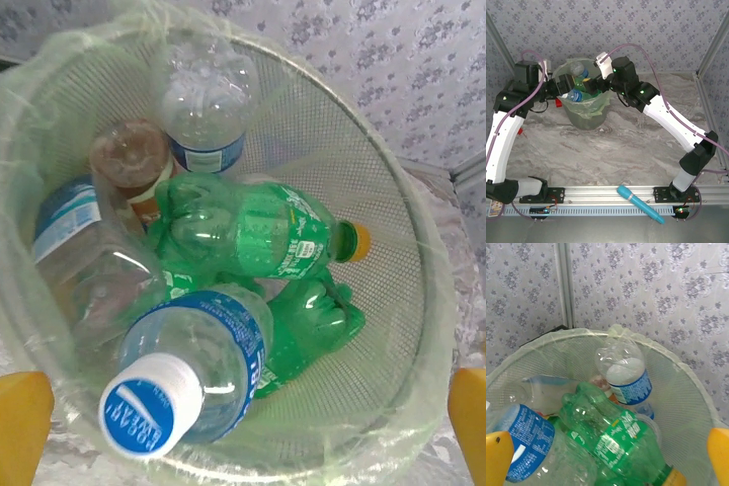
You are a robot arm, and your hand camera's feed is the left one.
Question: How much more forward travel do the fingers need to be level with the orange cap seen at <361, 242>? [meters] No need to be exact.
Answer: approx. 0.20 m

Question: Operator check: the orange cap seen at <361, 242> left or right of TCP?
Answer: right

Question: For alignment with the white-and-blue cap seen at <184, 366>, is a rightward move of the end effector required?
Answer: nope

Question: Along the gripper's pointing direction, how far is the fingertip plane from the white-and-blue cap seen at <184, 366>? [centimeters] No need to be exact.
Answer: approx. 4 cm

